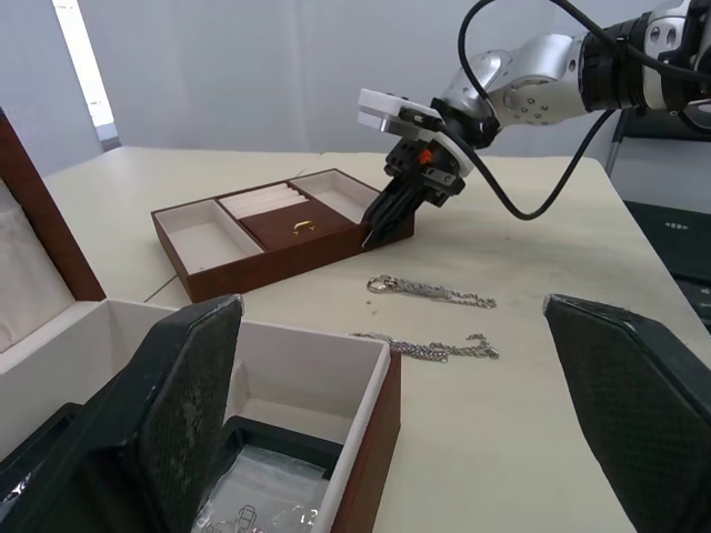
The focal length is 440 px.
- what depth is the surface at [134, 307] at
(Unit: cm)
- 23 cm.
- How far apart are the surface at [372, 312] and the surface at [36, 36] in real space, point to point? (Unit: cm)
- 97 cm.
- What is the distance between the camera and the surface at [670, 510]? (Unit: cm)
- 6 cm.
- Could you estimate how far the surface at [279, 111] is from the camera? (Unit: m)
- 0.86 m.
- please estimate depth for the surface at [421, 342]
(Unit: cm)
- 28 cm.
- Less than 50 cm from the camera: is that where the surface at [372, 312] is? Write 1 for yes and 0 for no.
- 1
